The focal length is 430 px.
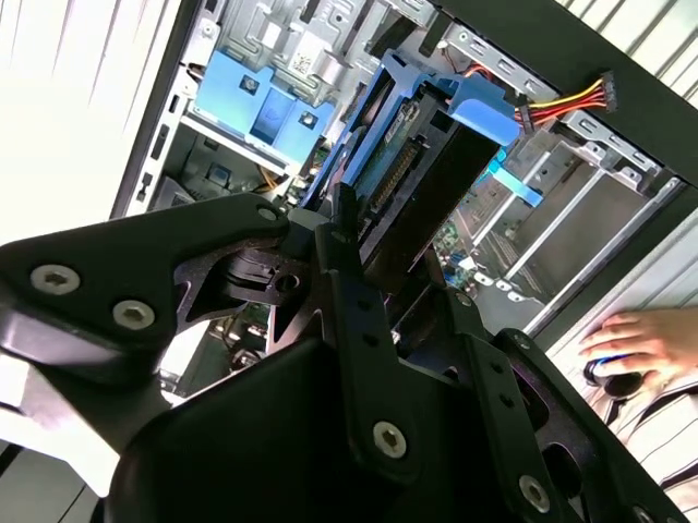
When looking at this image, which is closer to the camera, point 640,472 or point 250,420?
point 250,420

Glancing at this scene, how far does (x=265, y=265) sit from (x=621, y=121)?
268mm

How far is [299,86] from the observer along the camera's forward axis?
27.7cm

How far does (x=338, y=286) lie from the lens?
0.307 feet

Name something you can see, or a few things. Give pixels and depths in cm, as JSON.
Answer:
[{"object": "disk", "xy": [431, 197], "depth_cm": 11.9}]

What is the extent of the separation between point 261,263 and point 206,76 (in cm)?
20.8

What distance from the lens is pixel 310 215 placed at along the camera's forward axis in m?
0.13

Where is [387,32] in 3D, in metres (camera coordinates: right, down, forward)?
(0.026, -0.146, 0.275)

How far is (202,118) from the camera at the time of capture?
0.29 m

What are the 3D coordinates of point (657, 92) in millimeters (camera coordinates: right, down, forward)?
(190, -103, 263)

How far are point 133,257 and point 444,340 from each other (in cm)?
7.6

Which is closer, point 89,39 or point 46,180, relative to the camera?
point 89,39

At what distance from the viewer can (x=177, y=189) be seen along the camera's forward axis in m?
0.32

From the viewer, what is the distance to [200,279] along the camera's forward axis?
0.10 meters

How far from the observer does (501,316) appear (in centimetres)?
42.3

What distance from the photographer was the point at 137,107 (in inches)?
10.98

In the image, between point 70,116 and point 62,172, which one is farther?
point 62,172

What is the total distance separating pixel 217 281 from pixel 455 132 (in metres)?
0.07
